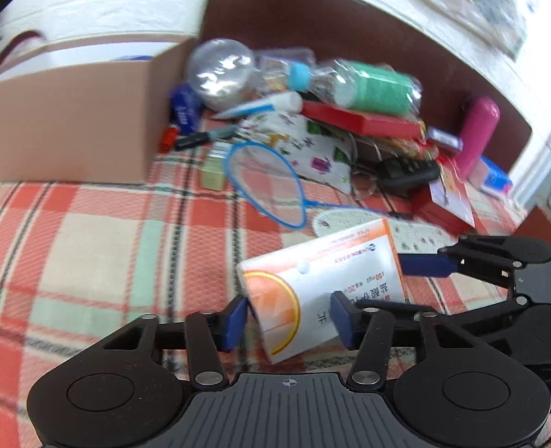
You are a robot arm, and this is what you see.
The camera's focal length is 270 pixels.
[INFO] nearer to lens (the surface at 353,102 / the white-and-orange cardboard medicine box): The white-and-orange cardboard medicine box
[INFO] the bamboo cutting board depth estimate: Not in this picture
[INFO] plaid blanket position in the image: 98,244
